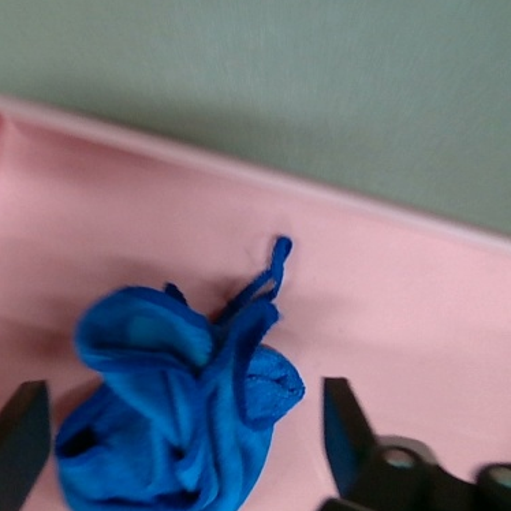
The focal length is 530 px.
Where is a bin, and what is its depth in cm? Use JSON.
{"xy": [437, 282], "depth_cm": 24.7}
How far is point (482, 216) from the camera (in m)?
0.242
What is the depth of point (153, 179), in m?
0.237
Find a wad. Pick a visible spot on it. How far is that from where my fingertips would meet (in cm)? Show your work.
Where the fingertips would meet: at (185, 394), depth: about 16.4 cm
Wad: at (179, 402), depth: about 20.1 cm
Forward = object depth - fingertip depth = 20.1 - 16.4 = 3.7 cm
Right of the fingertips: about -0.5 cm
Down from the fingertips: about 1.7 cm
Distance = sqrt(forward^2 + right^2 + down^2) = sqrt(3.7^2 + (-0.5)^2 + 1.7^2) = 4.1 cm
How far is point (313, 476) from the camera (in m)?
0.270
